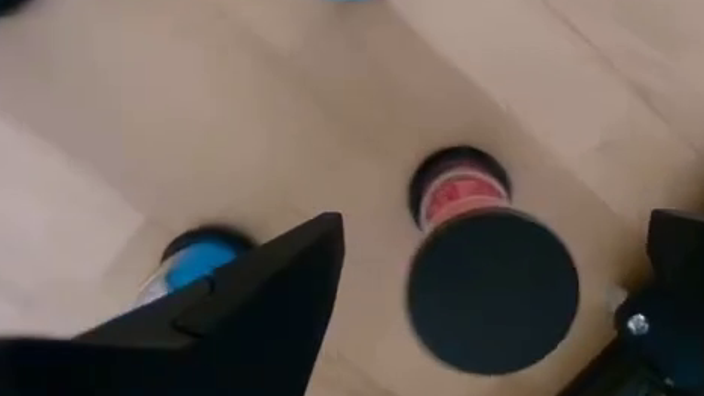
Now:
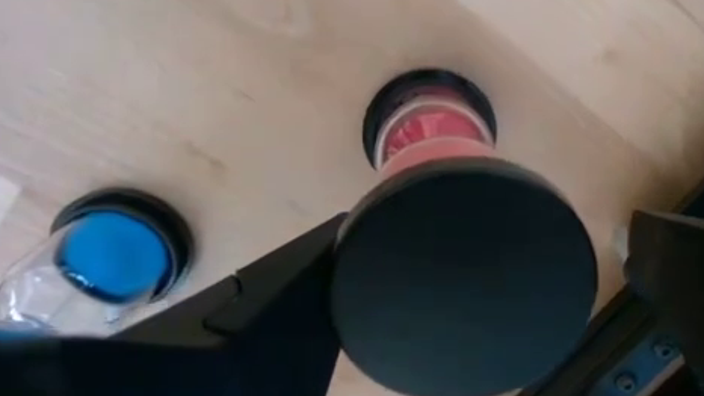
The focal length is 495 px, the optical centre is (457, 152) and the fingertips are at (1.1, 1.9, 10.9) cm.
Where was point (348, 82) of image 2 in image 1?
[401, 153]
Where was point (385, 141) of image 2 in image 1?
[429, 200]
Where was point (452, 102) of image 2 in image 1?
[480, 172]
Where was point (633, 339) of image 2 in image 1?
[617, 386]
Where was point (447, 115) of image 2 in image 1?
[477, 182]
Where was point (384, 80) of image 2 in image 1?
[428, 153]
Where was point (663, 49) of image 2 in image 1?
[647, 145]
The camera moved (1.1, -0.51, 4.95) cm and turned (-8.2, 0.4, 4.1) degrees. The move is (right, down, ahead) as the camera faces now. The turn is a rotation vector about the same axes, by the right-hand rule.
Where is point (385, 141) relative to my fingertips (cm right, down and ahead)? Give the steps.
Match in image 1: (429, 200)
Lens distortion: small
With the camera's turn undone = (429, 200) rotated by (8.2, -0.4, -4.1) degrees = (427, 131)
Parallax in x = 427 − 385 = 42 px
Pixels from centre = 427 − 457 = -30 px
Depth = (focal length × move right − pixels from centre × move ahead) ÷ parallax = (495 × 1.1 − (-30) × 4.95) ÷ 42 = (544.5 − (-148.5)) ÷ 42 = 693 ÷ 42 = 16.5 cm
Right of the camera = (x − centre x) × depth ÷ focal length = (385 − 457) × 16.5 ÷ 495 = -2.4 cm
Down from the camera = (y − centre y) × depth ÷ focal length = (141 − 152) × 16.5 ÷ 495 = -0.4 cm
Offset = (right, down, depth) − fingertips = (-2.4, -0.4, 16.5) − (1.1, 1.9, 10.9) = (-3.5, -2.3, 5.6) cm
If I closed now, would that point be between the fingertips? no
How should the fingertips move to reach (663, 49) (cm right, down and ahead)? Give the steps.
Match in image 1: (647, 145)
Lens distortion: small
With the camera's turn undone = (647, 145) rotated by (8.2, -0.4, -4.1) degrees = (642, 60)
Parallax in x = 642 − 663 = -21 px
Pixels from centre = 642 − 457 = 185 px
Depth = (focal length × move right − pixels from centre × move ahead) ÷ parallax = (495 × 1.1 − 185 × 4.95) ÷ (-21) = (544.5 − 915.75) ÷ (-21) = -371.25 ÷ (-21) = 17.7 cm
Right of the camera = (x − centre x) × depth ÷ focal length = (663 − 457) × 17.7 ÷ 495 = 7.4 cm
Down from the camera = (y − centre y) × depth ÷ focal length = (49 − 152) × 17.7 ÷ 495 = -3.7 cm
Offset = (right, down, depth) − fingertips = (7.4, -3.7, 17.7) − (1.1, 1.9, 10.9) = (6.3, -5.6, 6.8) cm
If I closed now, would that point be between the fingertips? no
